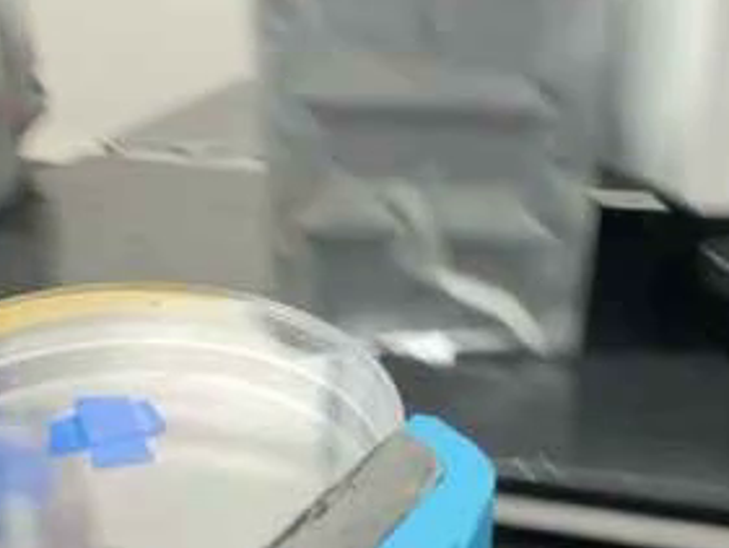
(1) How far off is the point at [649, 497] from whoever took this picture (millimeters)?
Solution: 254mm
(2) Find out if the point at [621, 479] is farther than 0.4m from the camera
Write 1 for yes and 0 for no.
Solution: 0
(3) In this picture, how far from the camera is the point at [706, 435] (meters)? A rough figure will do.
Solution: 0.28m
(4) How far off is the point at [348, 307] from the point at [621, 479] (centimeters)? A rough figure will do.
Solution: 10cm
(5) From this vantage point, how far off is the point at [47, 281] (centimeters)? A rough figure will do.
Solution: 40cm
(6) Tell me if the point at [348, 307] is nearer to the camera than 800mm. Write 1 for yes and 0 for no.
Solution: 1
